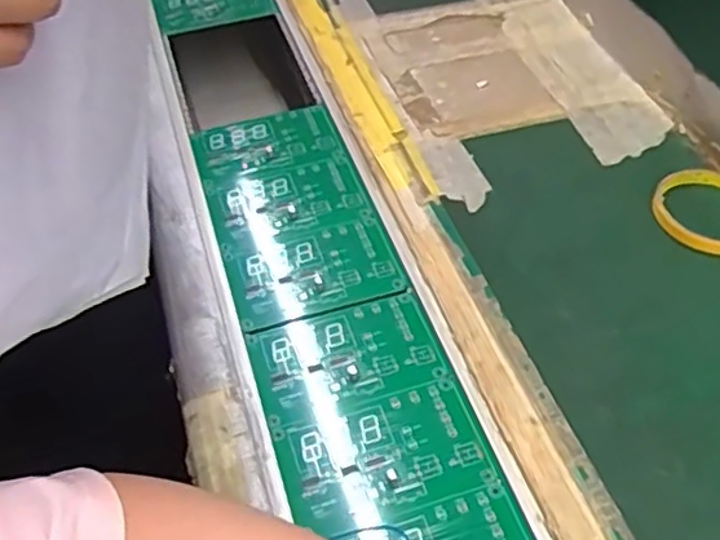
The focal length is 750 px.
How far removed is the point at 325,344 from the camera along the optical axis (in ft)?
1.72

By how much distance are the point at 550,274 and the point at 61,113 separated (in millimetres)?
352

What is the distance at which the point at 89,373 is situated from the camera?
20.00 inches

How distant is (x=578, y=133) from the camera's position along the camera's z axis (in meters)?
0.67

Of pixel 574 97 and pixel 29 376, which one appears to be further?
pixel 574 97

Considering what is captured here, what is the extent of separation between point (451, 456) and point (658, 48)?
1.455ft

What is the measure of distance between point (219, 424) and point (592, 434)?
23.1 centimetres

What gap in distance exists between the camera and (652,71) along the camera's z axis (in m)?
0.70

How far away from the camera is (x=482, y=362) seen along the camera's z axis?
0.50 metres

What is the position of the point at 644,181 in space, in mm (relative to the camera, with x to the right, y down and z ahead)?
(234, -73, 620)

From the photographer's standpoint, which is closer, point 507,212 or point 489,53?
point 507,212

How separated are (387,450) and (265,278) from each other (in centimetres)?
17.2

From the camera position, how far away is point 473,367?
1.631ft

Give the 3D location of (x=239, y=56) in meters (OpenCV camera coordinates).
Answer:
(-0.143, -0.254, 0.891)

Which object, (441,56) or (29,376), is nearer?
(29,376)

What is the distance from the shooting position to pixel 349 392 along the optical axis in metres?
0.50

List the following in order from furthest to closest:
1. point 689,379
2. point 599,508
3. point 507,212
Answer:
point 507,212
point 689,379
point 599,508

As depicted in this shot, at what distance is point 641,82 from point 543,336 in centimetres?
33.2

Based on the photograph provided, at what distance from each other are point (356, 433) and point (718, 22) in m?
2.52

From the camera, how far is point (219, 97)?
36.44 inches

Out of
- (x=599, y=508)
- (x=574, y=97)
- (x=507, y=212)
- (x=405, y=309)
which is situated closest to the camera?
(x=599, y=508)

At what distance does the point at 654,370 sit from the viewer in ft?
1.65

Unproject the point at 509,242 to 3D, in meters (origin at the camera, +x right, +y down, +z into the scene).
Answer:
(0.115, -0.021, 0.576)
